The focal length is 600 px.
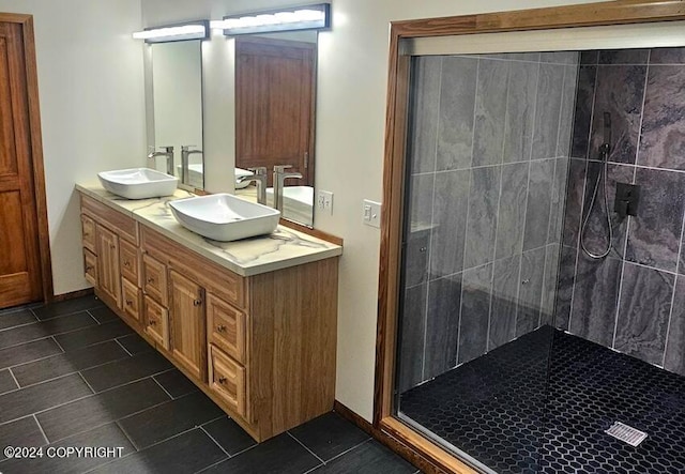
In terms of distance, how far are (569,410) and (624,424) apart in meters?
0.26

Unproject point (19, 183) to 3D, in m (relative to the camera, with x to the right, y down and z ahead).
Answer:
(-2.23, -0.37, 4.12)

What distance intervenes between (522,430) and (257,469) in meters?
1.27

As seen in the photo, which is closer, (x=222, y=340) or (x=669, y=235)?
(x=222, y=340)

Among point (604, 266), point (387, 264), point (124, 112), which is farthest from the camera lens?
point (124, 112)

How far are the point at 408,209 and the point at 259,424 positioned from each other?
1195mm

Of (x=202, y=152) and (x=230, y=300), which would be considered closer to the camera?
(x=230, y=300)

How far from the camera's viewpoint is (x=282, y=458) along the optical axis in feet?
8.71

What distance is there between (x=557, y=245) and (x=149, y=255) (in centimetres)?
250

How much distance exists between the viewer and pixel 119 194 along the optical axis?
3.86 meters

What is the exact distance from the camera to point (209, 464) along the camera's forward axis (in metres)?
2.59

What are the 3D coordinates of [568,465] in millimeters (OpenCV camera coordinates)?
(1002, 1014, 2639)

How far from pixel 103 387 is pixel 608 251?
3059mm

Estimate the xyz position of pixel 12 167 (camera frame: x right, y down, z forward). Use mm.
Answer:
(-2256, -475, 4070)

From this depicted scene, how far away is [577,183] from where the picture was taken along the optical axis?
382 centimetres

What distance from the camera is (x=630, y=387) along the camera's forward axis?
3316mm

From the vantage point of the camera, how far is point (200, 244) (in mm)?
2838

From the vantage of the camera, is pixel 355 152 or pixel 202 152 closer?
pixel 355 152

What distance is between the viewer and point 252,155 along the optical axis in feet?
11.3

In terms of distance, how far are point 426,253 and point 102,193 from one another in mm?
2347

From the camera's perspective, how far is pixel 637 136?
11.4ft

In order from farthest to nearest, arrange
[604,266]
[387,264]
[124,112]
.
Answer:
[124,112], [604,266], [387,264]

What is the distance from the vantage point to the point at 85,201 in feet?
13.9
